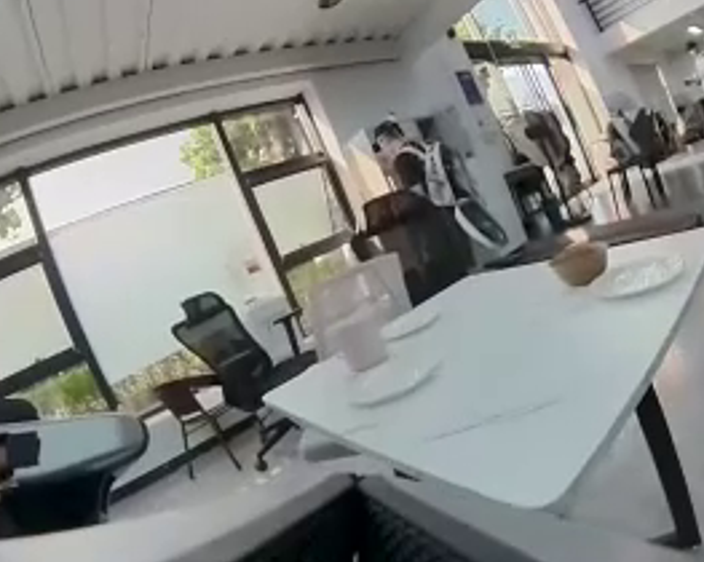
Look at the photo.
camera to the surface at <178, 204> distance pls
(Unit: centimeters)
Roughly 325.2 cm
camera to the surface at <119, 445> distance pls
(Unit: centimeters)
Roughly 20.2 cm
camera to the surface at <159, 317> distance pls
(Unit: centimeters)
Roughly 306.5 cm
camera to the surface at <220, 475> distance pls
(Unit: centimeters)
Roughly 241.7 cm
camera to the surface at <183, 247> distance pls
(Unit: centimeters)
Roughly 322.3 cm
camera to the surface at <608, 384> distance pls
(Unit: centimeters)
Roughly 35.8 cm
